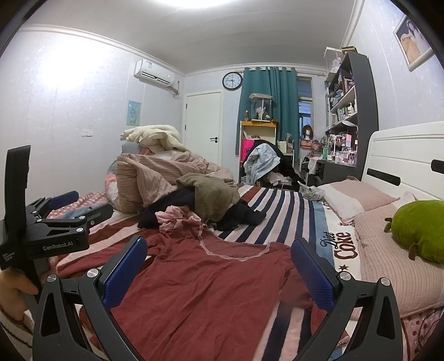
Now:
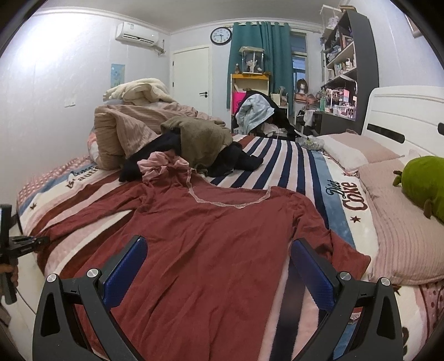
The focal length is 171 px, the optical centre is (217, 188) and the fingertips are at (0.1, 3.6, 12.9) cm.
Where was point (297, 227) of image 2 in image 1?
[287, 278]
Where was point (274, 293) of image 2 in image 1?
[264, 327]
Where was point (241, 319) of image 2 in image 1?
[239, 343]
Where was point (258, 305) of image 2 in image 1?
[252, 334]
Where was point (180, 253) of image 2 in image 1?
[194, 295]
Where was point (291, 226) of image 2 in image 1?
[283, 277]
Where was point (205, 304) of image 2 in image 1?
[212, 331]
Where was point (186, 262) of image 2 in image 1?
[198, 302]
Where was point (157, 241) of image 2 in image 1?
[175, 284]
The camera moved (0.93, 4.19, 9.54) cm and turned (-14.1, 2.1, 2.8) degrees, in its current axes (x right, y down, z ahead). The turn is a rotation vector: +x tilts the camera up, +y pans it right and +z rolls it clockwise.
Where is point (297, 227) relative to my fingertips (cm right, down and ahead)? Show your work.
Match in image 1: (287, 278)
Lens distortion: too large to triangulate
Depth by eye ≈ 32.5 cm
Right of the camera ≈ 16.6 cm
Down from the camera ≈ 8.0 cm
From the fingertips = (right, down, depth) − fingertips = (16.6, 8.0, 32.5) − (0.1, 3.6, 12.9) = (16.5, 4.4, 19.6) cm
Would the fingertips close on that exact spot? no
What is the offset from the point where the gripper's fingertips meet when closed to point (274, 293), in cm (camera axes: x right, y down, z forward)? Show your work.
Match in image 1: (264, 327)
Lens distortion: too large to triangulate
Depth by eye ≈ 20.9 cm
Right of the camera ≈ 8.3 cm
Down from the camera ≈ 15.6 cm
From the fingertips = (right, down, depth) − fingertips = (8.3, 15.6, 20.9) − (0.1, 3.6, 12.9) = (8.2, 12.0, 8.0) cm
Would the fingertips close on that exact spot? no
